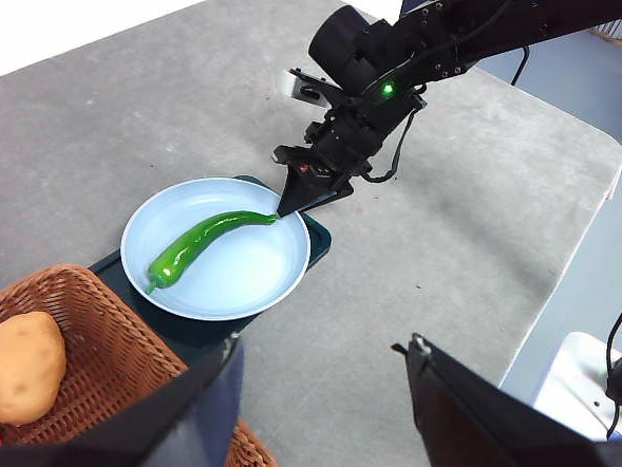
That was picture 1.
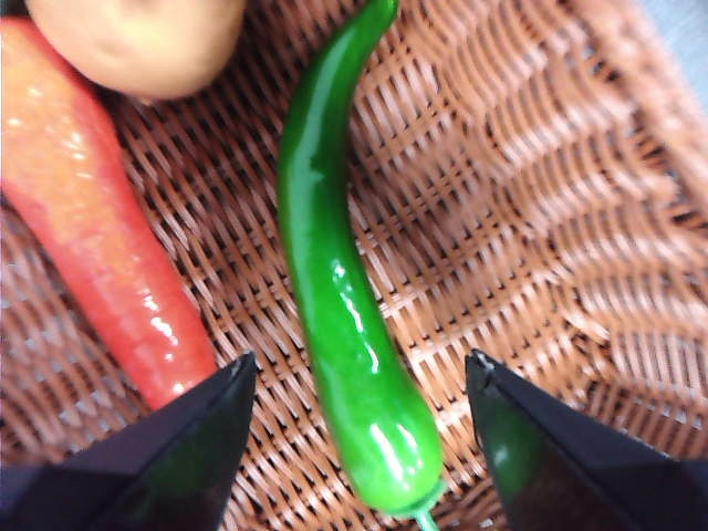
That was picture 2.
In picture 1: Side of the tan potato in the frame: left.
